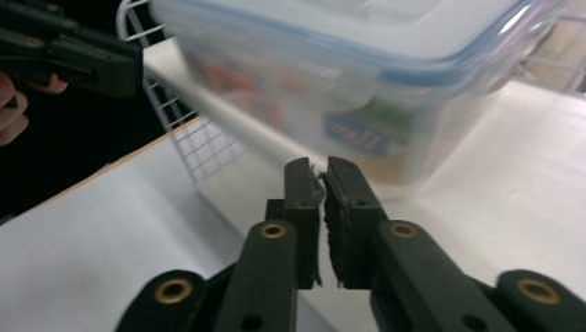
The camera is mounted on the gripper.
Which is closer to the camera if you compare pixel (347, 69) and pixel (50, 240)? pixel (347, 69)
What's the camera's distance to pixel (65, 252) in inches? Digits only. 15.0
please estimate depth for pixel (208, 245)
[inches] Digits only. 14.3
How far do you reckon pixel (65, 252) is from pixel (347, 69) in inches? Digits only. 17.3
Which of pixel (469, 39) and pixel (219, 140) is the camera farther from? pixel (219, 140)
